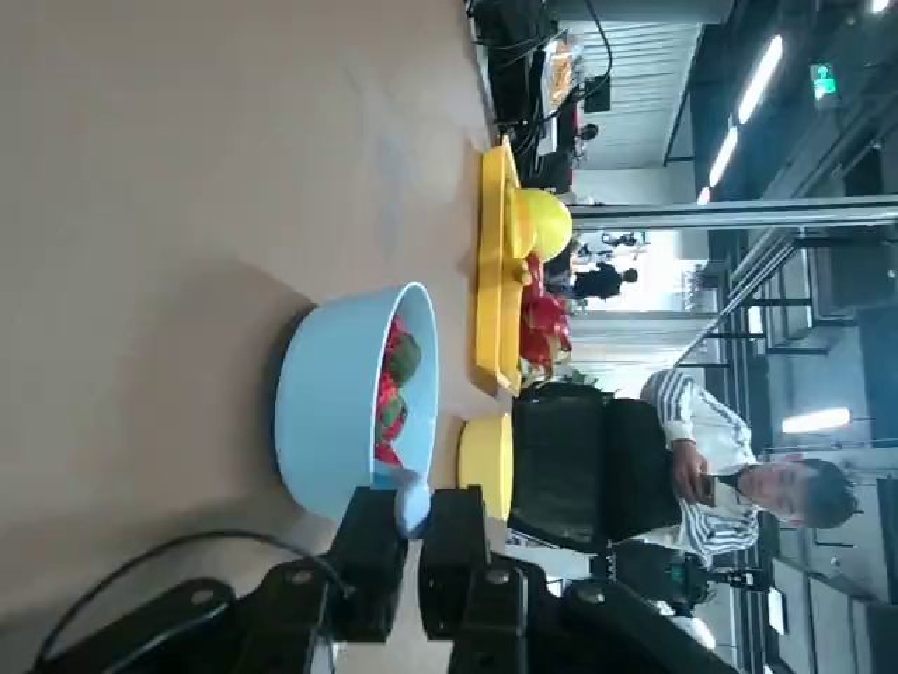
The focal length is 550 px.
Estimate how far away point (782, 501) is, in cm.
130.0
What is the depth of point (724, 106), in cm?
578.5
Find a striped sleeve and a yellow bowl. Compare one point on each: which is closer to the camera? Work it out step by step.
Striped sleeve: pixel (668, 389), depth: about 154.3 cm
Yellow bowl: pixel (484, 445), depth: about 56.5 cm
Compare the depths: 56.5 < 154.3
Closer: yellow bowl
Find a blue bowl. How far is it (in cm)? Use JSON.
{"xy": [326, 400], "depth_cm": 19.9}
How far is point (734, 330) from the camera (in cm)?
662.5
